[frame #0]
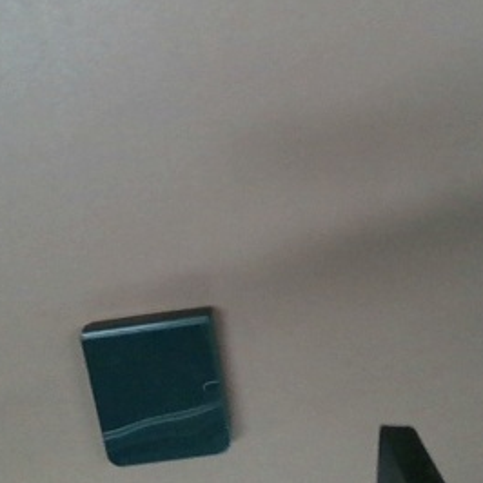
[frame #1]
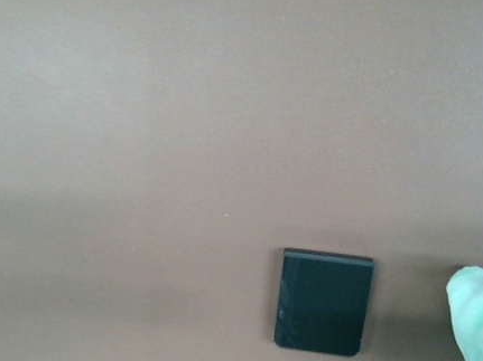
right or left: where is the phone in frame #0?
left
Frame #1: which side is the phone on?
right
